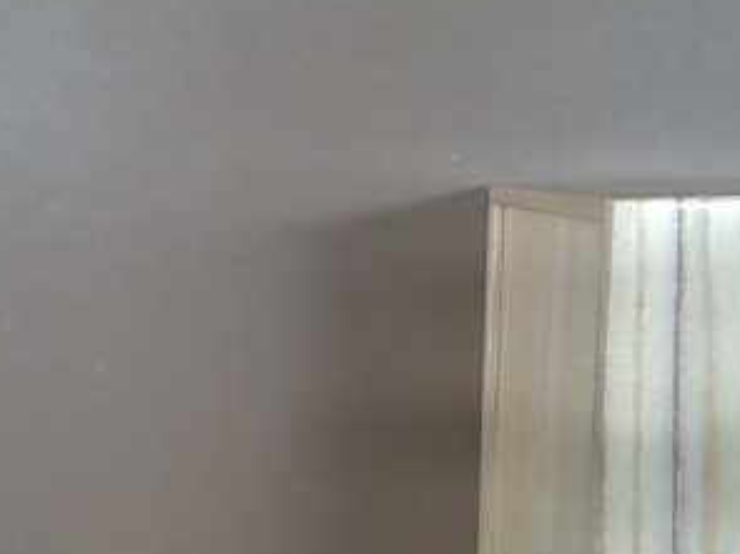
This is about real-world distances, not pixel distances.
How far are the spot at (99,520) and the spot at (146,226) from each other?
19.8 cm
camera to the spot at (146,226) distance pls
60.5 cm
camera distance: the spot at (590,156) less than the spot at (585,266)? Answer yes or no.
No
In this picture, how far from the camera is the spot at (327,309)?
62.6 cm
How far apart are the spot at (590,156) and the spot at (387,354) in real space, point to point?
17.6 cm
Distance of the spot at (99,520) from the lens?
62.1 cm
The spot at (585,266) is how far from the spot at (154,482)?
32.2 cm
